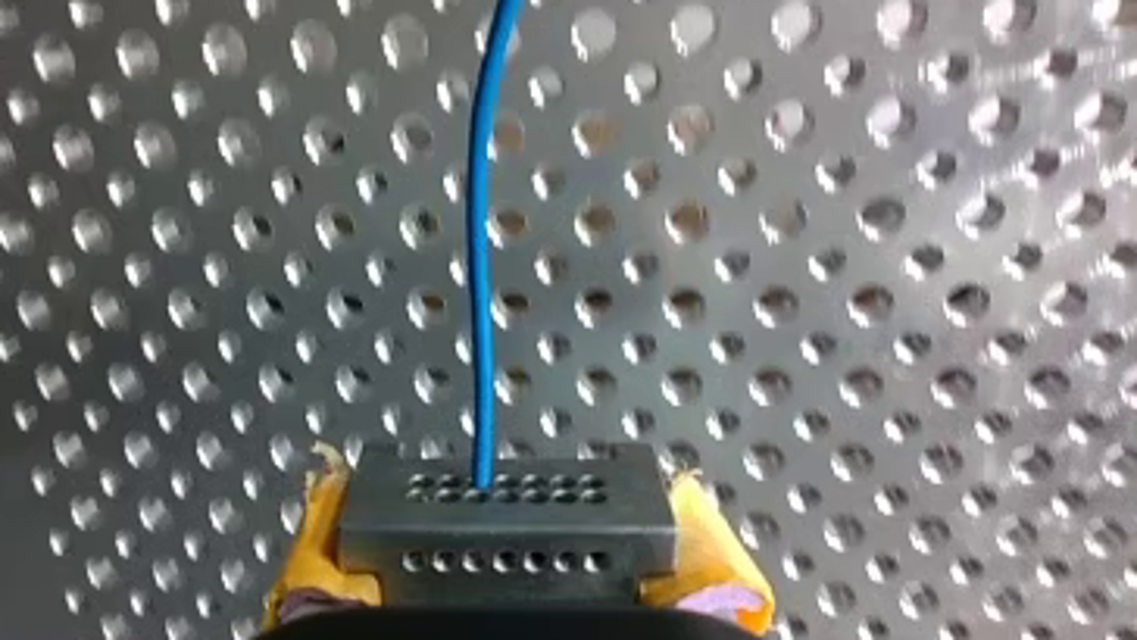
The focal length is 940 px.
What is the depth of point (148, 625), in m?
0.273
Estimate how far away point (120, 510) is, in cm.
25.8
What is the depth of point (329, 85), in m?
0.205
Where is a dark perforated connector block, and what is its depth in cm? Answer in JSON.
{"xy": [548, 538], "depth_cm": 11.4}
